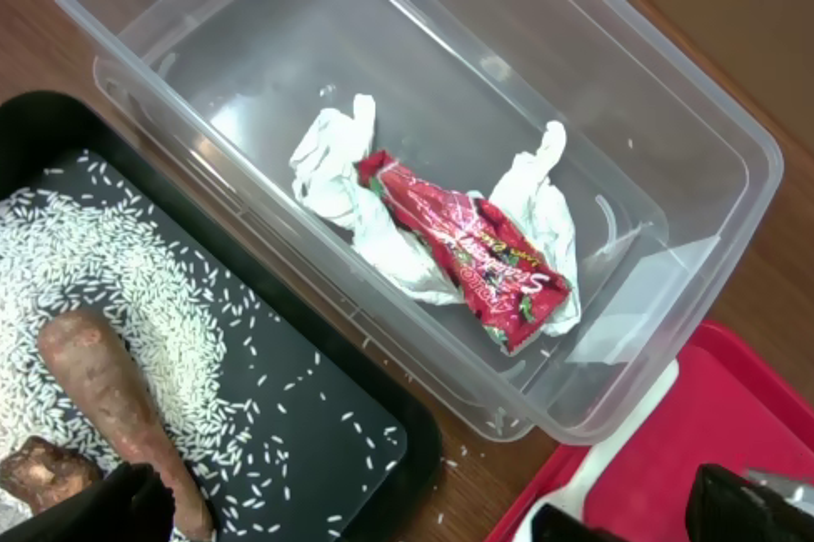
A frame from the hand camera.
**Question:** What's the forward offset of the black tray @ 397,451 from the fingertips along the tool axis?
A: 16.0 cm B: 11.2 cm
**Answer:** A

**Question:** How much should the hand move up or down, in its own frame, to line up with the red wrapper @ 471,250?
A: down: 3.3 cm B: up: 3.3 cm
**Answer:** A

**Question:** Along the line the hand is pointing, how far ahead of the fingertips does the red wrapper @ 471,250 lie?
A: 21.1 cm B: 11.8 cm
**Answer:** A

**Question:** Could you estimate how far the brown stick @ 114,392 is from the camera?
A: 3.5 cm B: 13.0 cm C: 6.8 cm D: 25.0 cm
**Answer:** D

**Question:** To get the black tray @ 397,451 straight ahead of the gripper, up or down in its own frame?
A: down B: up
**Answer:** A

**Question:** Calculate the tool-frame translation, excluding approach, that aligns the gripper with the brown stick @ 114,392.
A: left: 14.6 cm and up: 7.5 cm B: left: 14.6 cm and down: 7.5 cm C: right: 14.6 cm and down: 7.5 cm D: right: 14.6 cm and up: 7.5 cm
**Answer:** B

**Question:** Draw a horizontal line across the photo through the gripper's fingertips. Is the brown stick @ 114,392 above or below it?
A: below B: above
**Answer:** B

